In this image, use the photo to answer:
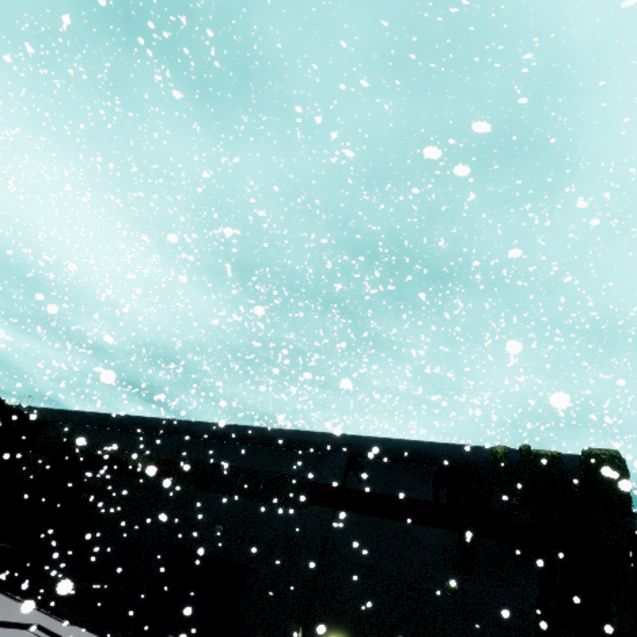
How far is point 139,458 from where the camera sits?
88.5 feet

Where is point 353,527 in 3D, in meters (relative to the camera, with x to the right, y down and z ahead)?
(1.53, 8.97, 17.85)

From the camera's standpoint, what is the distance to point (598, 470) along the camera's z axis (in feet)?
47.9

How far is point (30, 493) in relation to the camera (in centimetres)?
2928

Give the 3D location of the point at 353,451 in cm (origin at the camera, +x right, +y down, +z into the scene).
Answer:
(170, 633, 1984)

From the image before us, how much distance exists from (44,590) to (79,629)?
17.1 feet

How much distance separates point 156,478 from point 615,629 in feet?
72.4

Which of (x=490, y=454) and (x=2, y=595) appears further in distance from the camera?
(x=2, y=595)

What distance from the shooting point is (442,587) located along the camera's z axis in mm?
14927

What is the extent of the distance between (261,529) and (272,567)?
1842mm

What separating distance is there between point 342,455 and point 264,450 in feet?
15.8

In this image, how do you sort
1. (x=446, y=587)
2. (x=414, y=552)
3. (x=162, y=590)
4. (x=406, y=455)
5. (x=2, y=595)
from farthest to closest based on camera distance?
(x=2, y=595)
(x=162, y=590)
(x=406, y=455)
(x=414, y=552)
(x=446, y=587)

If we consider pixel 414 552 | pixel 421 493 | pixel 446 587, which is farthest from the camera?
pixel 421 493

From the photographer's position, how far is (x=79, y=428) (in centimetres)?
3159

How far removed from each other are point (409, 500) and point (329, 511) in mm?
3616

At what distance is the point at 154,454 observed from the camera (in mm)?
26386

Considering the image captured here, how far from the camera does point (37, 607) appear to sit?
76.6ft

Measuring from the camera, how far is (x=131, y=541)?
900 inches

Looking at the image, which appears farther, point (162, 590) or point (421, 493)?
point (162, 590)

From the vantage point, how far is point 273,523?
1976cm

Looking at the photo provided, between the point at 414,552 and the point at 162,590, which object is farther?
the point at 162,590

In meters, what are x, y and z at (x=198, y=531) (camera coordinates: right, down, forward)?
(-5.84, 10.70, 21.45)

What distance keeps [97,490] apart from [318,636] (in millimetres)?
17204
